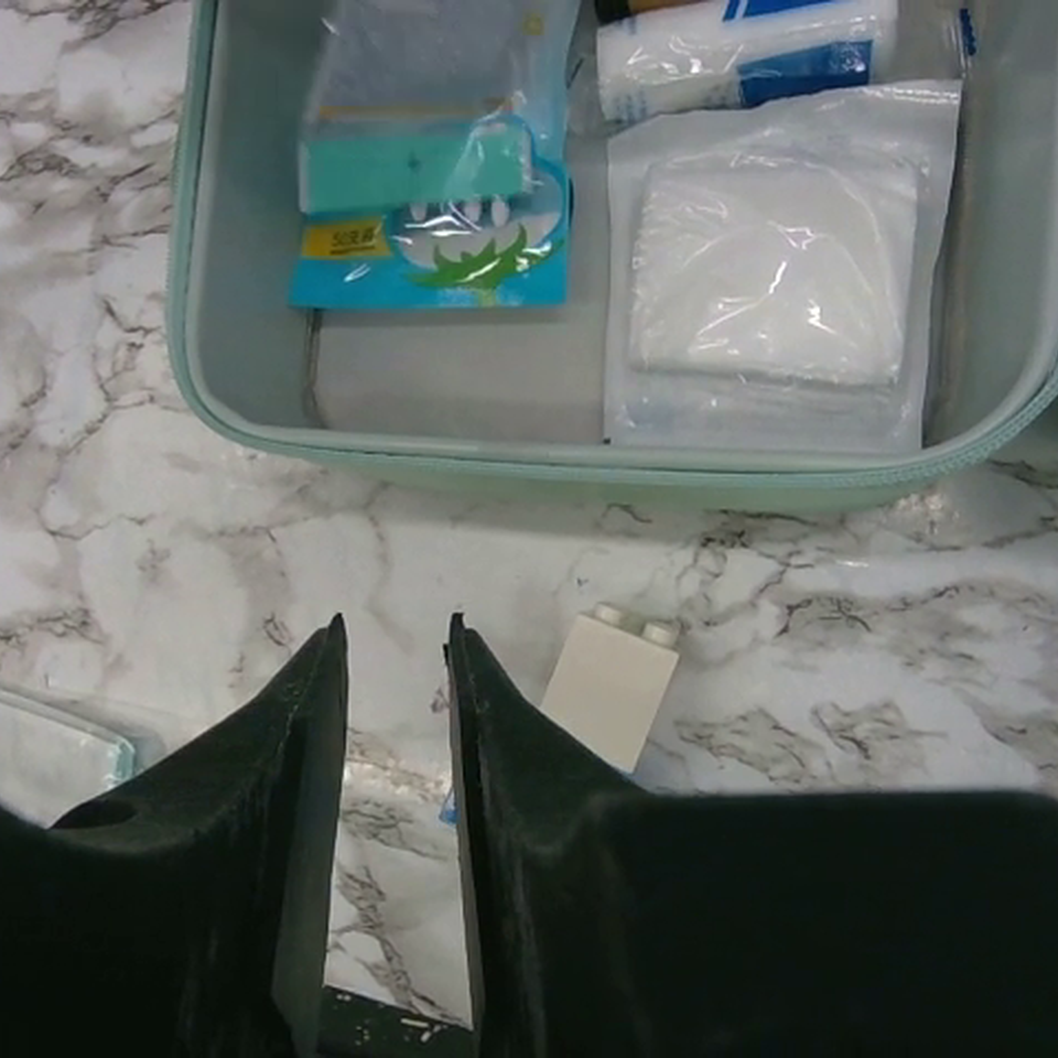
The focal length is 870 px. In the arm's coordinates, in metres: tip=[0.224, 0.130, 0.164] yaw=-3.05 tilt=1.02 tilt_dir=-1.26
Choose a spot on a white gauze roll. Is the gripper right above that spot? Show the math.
White gauze roll: at (717, 54)
Where the gripper would land: (561, 637)
Gap right in the picture ≈ 0.059 m
Gap up in the picture ≈ 0.169 m
Picture right, in the arm's axes = (cos(yaw), sin(yaw)) = (cos(-3.05), sin(-3.05)) = (-0.996, -0.091)
Picture up, in the arm's axes = (-sin(yaw), cos(yaw)) = (0.091, -0.996)
Move = gap right × picture right + gap up × picture up = 0.059 × (-0.996, -0.091) + 0.169 × (0.091, -0.996) = (-0.043, -0.174) m
Target = tip + move = (0.224, 0.130) + (-0.043, -0.174) = (0.181, -0.044) m
Distance to move = √((-0.043)² + (-0.174)²) = 0.179 m
Lined up (within 0.02 m)? 0.179 ≥ 0.02, so no
